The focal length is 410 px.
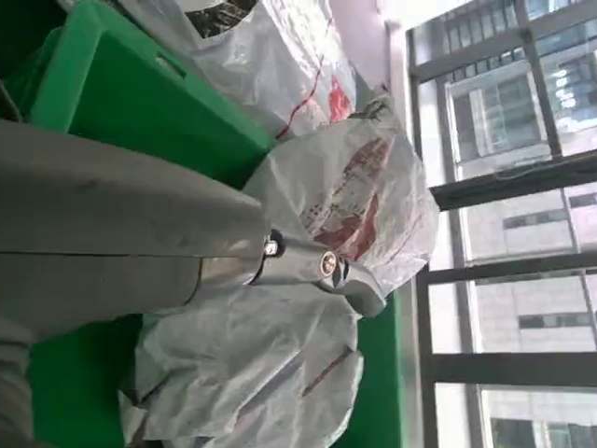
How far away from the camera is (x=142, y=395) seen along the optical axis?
19.0 cm

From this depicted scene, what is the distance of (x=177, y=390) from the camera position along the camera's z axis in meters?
0.187

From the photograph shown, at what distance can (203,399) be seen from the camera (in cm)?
18.6

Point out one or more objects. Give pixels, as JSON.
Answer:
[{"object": "grey parcel", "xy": [355, 187]}, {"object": "crate", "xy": [132, 104]}]

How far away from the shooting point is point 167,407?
0.184m

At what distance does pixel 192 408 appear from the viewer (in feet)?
0.605

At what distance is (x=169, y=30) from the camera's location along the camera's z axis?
11.65 inches

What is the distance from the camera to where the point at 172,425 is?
0.182m

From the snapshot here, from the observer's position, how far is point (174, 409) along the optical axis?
0.603 feet

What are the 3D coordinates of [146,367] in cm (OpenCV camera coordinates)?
(-7.4, 7.0, 19.5)
